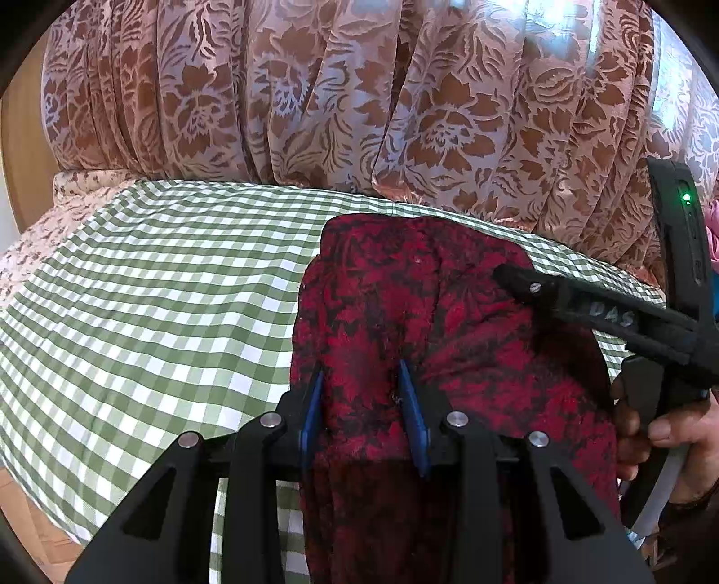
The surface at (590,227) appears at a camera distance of 442 millimetres.
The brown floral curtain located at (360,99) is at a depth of 340 millimetres.
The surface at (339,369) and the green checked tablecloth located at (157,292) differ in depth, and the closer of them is the surface at (339,369).
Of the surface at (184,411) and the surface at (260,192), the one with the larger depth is the surface at (260,192).
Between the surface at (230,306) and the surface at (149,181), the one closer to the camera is the surface at (230,306).
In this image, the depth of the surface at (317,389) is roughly 97 millimetres.
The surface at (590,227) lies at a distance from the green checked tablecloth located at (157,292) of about 780 millimetres.
